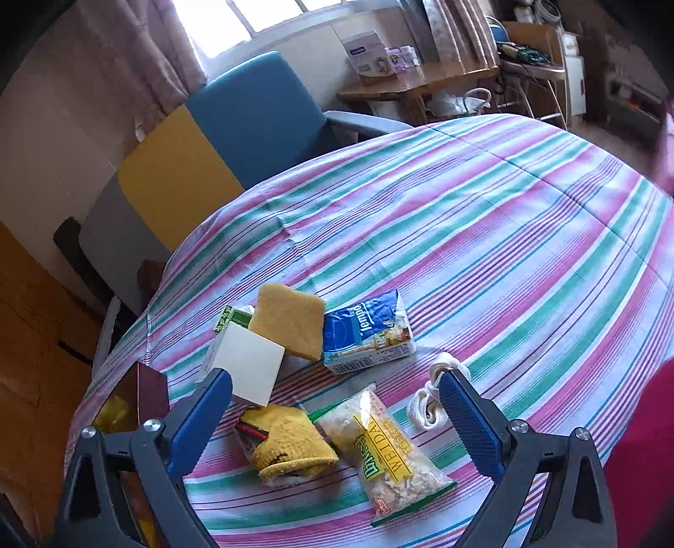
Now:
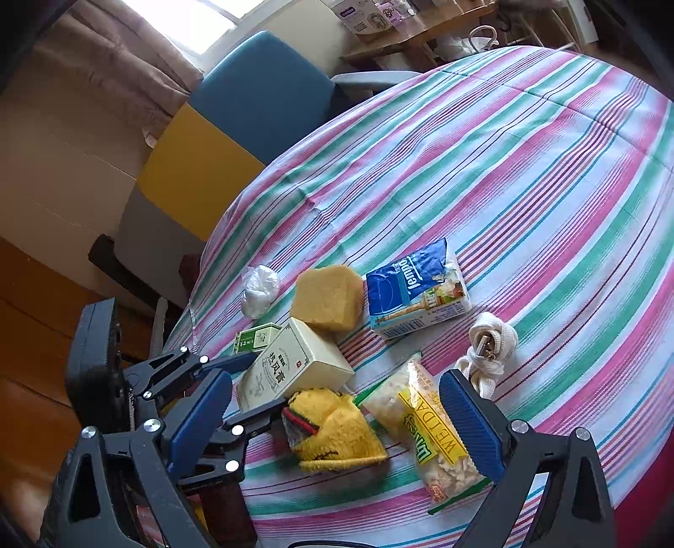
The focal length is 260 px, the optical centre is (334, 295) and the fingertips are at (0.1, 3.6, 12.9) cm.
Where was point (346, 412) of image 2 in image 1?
[294, 418]
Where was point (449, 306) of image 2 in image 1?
[396, 347]
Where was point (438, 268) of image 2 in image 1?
[388, 315]
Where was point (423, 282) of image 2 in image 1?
[374, 325]
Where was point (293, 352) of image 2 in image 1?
[254, 366]
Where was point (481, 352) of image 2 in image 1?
[439, 385]
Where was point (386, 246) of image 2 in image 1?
[355, 286]
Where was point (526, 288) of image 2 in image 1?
[480, 335]
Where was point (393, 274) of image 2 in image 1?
[348, 317]
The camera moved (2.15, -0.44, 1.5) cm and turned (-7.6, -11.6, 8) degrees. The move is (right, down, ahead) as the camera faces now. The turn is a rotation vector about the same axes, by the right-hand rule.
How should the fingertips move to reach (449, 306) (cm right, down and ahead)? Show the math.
In image 1: (396, 347)
Lens distortion: too large to triangulate
Depth by eye ≈ 15.9 cm
Right of the camera ≈ 7.5 cm
Down from the camera ≈ 0.7 cm
Offset = (right, down, depth) - fingertips = (7.5, 0.7, 15.9) - (0.1, 3.6, 12.9) = (7.4, -2.9, 3.0) cm
If I closed now, would that point be between the fingertips? no
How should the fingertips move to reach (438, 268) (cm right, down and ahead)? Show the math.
In image 1: (388, 315)
Lens distortion: too large to triangulate
Depth by eye ≈ 16.8 cm
Right of the camera ≈ 7.1 cm
Down from the camera ≈ -1.8 cm
Offset = (right, down, depth) - fingertips = (7.1, -1.8, 16.8) - (0.1, 3.6, 12.9) = (7.0, -5.4, 3.9) cm
If I closed now, would that point be between the fingertips? no
